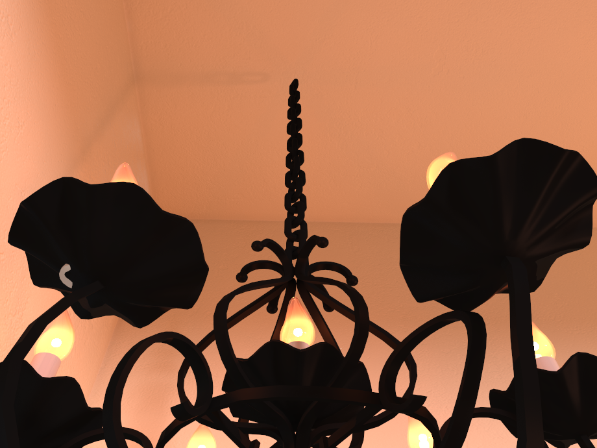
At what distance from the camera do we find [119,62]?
118 centimetres

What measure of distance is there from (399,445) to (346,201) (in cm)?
69

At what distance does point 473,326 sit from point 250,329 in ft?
2.86

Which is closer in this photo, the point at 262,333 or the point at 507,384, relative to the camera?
the point at 507,384

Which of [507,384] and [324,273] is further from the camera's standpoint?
[324,273]

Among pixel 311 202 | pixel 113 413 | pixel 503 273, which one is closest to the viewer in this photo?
pixel 113 413

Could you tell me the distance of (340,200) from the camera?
4.91 feet

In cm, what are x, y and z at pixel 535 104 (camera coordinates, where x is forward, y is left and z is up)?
(134, -55, 27)

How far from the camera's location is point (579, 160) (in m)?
0.38

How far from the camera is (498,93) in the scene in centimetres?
133

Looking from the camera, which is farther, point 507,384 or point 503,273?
point 507,384

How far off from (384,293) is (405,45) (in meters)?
0.55

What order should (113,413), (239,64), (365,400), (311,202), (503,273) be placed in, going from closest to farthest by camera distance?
(113,413) → (503,273) → (365,400) → (239,64) → (311,202)

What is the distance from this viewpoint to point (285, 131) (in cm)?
138

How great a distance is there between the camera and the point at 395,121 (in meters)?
1.36

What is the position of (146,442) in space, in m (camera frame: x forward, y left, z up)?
(0.48, 0.13, -0.19)

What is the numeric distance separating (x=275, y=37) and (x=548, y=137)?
694 millimetres

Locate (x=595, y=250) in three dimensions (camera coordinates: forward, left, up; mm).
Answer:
(1468, -752, -67)

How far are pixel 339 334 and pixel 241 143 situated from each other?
522 millimetres

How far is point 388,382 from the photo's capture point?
1.34 feet

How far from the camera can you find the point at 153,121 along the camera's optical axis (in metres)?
1.36

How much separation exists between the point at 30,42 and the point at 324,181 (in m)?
0.83

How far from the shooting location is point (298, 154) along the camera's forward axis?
3.09 feet
